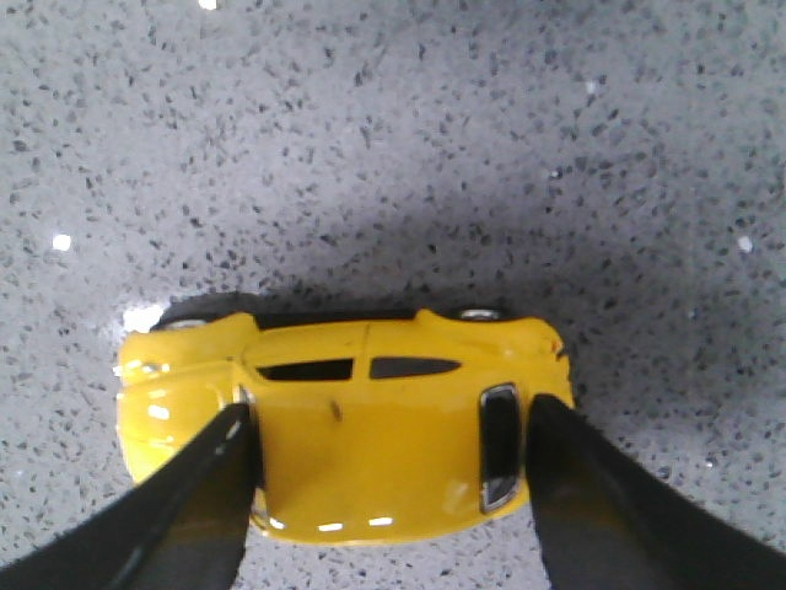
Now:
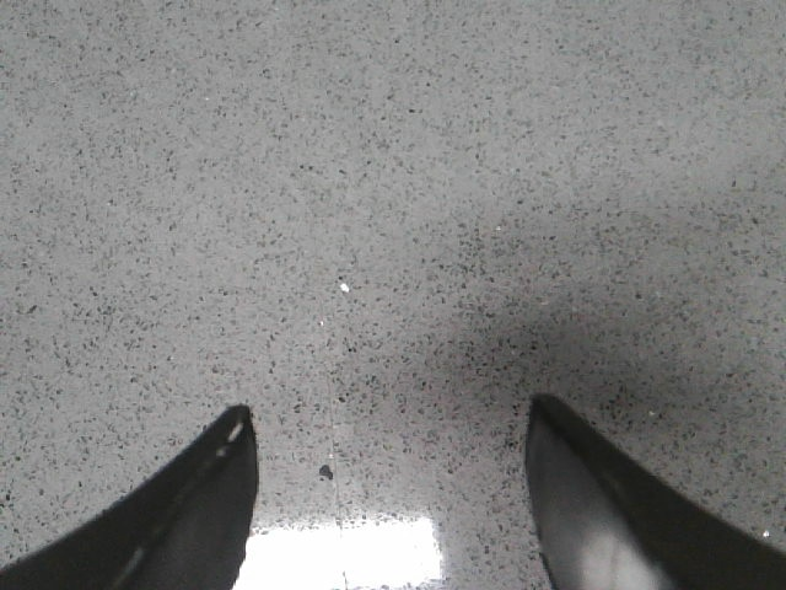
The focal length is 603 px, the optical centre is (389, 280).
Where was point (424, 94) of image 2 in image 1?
out of view
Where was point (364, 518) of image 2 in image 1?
out of view
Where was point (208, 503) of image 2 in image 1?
on the gripper
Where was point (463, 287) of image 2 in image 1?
out of view
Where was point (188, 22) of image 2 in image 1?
out of view
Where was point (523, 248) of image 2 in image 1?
out of view
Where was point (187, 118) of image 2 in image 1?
out of view
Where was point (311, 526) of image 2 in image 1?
out of view
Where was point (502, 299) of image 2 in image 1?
out of view
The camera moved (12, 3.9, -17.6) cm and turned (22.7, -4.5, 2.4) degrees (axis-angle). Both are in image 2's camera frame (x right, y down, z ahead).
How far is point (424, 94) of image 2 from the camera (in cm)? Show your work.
Same point in image 1: out of view, so can't triangulate
Depth by eye ≈ 32.6 cm
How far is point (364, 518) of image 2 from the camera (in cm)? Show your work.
Same point in image 1: out of view, so can't triangulate
Depth by eye ≈ 28.3 cm
